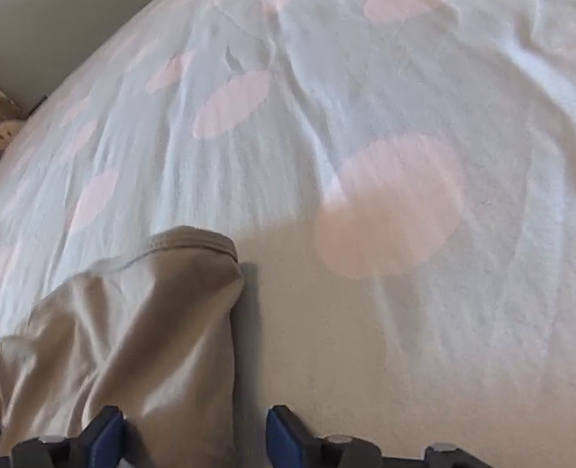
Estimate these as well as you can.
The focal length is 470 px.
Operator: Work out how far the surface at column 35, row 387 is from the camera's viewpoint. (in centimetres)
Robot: Roughly 19.2 cm
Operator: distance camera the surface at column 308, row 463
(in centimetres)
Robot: Roughly 8.8 cm
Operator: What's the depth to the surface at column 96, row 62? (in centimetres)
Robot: Roughly 88.8 cm
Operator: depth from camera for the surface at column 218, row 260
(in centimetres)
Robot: Roughly 17.7 cm
